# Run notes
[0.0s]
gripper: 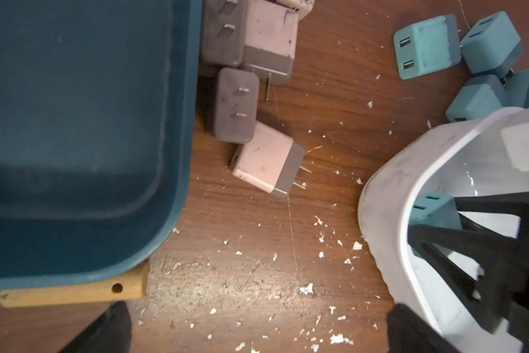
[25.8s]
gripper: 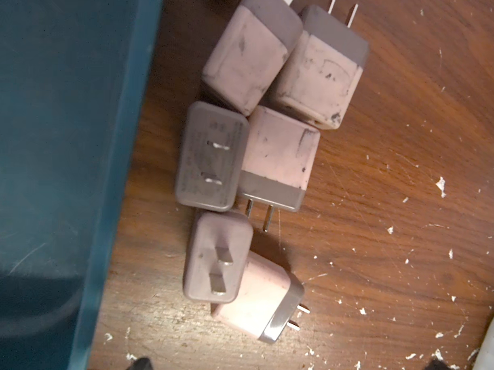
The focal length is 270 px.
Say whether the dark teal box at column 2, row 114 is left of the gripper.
Yep
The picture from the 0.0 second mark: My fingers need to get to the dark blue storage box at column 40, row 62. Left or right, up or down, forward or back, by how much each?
Left: 13.6 centimeters, up: 5.6 centimeters, forward: 11.1 centimeters
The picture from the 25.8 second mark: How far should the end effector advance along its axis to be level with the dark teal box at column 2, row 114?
6.5 centimeters
